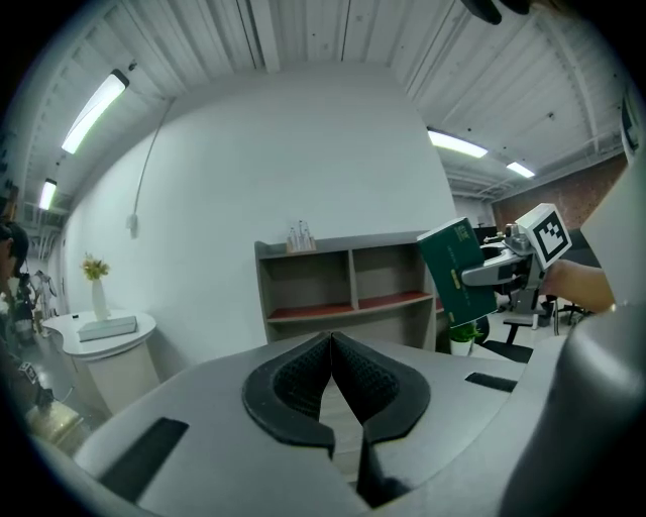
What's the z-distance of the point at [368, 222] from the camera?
around 64.6 centimetres
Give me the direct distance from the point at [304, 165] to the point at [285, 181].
around 12.0 centimetres
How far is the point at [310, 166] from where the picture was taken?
around 64.5 centimetres
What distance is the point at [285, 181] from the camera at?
around 63.7 centimetres
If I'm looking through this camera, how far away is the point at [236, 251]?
around 61.6 centimetres
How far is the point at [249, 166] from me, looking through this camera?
around 63.5 centimetres
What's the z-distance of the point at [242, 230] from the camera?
around 62.1 centimetres
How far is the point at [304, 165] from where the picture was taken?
around 64.4 centimetres
